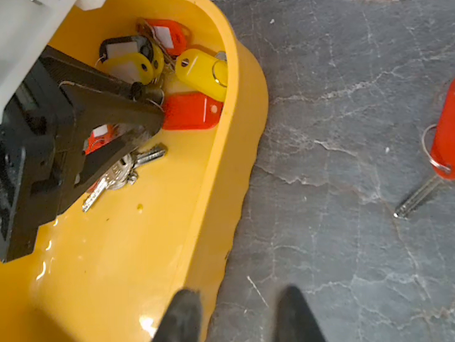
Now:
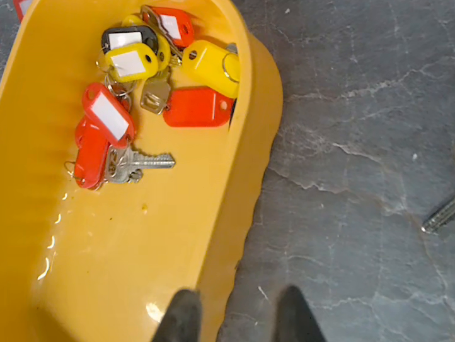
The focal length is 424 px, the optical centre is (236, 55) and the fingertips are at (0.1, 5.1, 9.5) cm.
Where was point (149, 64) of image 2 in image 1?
[145, 72]
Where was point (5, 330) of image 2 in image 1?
[3, 332]
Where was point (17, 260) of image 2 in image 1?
[15, 264]
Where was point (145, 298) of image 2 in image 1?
[140, 293]
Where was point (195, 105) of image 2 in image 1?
[187, 109]
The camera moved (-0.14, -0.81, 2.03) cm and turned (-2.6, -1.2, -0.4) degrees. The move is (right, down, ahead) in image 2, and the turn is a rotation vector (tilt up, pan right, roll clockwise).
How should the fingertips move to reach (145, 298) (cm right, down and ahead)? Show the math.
Match in image 1: (140, 293)
Lens distortion: small
Corrected for the turn = (140, 293) rotated by (2.6, 1.2, 0.4) degrees = (150, 267)
Shift in y = 267 - 298 = -31 px
Pixels from centre = 267 - 55 = 212 px
Depth = (focal length * move down - pixels from centre * move ahead) / shift = (424 * (-0.81) - 212 * 2.03) / (-31) = (-343.44 - 430.36) / (-31) = -773.8 / (-31) = 25.0 cm
Right of the camera ~ -5.3 cm
Down from the camera ~ 13.4 cm
From the fingertips = (right, down, depth) - fingertips = (-5.3, 13.4, 25.0) - (0.1, 5.1, 9.5) = (-5.4, 8.3, 15.5) cm
Between the fingers? no
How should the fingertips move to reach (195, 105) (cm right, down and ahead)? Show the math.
Match in image 1: (187, 109)
Lens distortion: small, but non-square pixels can throw off triangulation
Depth by eye ~ 25.2 cm
Right of the camera ~ -2.4 cm
Down from the camera ~ 2.8 cm
From the fingertips = (right, down, depth) - fingertips = (-2.4, 2.8, 25.2) - (0.1, 5.1, 9.5) = (-2.5, -2.3, 15.7) cm
Between the fingers? no
